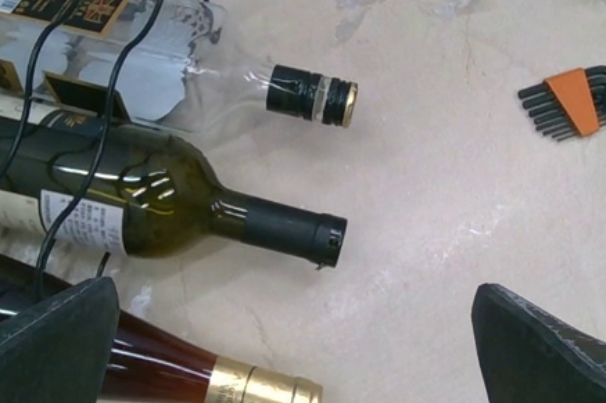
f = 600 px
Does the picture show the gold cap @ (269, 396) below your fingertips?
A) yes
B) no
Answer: A
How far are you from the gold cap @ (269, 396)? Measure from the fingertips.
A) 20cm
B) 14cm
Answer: A
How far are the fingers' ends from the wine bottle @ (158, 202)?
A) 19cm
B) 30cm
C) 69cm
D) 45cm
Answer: A
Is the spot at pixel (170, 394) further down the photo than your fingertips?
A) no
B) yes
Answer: B
